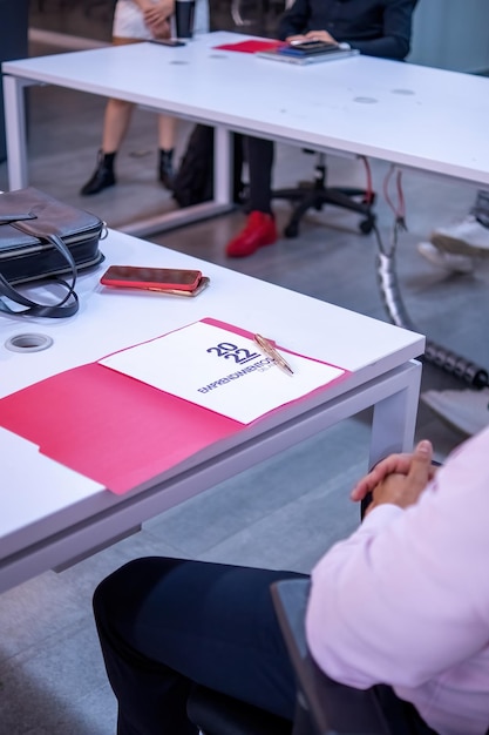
1. depth of the dark trousers near (259, 173)
[m] Answer in a sentence.
The scene depth at the dark trousers near (259, 173) is 4.5 metres.
2. In this picture, how far from the camera is the point at (1, 481) (m)? Answer in a sentence.
The z-distance from the camera to the point at (1, 481) is 2.3 metres.
3. which one is more distant the black backpack or the laptop
Answer in a sentence.
Given the black backpack and the laptop, the farther one from the lens is the black backpack.
4. Which one is closer up, the white paper document near (219, 371) or the red document on table near (251, 46)? Answer in a sentence.
Between the white paper document near (219, 371) and the red document on table near (251, 46), the one that comes first in depth is the white paper document.
